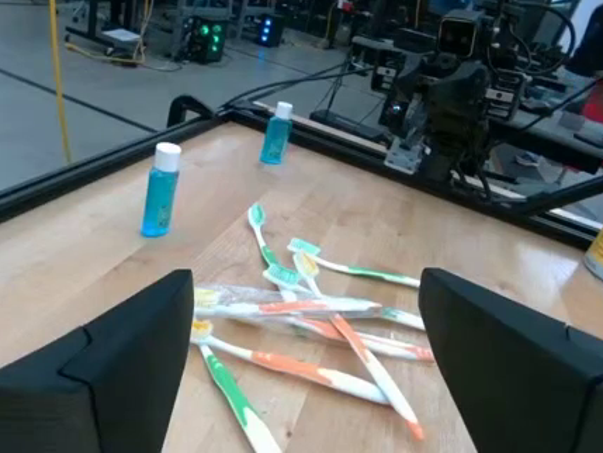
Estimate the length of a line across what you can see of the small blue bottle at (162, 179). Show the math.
True span ~ 9.2 cm
Edges: (154, 236), (168, 143)
Apparent span = sqrt((168 - 154)**2 + (236 - 143)**2) = 94 px
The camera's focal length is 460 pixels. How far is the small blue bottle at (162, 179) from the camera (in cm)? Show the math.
Depth = focal length * true span / apparent span = 460 * 9.2 / 94 = 45.0 cm
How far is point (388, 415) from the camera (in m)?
0.32
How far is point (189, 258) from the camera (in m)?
0.43
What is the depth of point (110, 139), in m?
2.74
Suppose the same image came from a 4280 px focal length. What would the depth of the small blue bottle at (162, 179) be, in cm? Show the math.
Depth = focal length * true span / apparent span = 4280 * 9.2 / 94 = 418.9 cm
